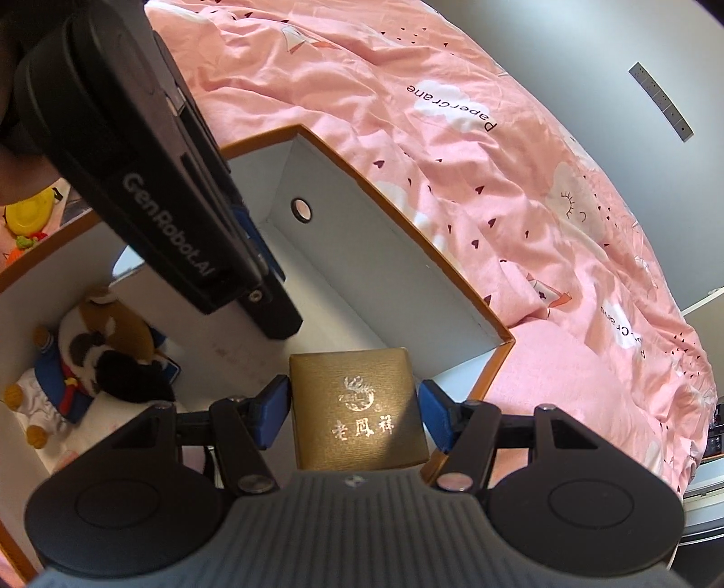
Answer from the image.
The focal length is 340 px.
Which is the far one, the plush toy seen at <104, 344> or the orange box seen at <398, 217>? That would be the orange box.
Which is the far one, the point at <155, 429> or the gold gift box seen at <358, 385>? That would be the gold gift box seen at <358, 385>.
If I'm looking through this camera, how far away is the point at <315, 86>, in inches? It's 14.7 inches away.
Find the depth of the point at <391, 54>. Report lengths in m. 0.505 meters or so.
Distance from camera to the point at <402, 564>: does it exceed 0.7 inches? yes
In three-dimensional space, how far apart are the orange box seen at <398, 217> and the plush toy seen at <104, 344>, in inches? It comes to 8.0 inches.
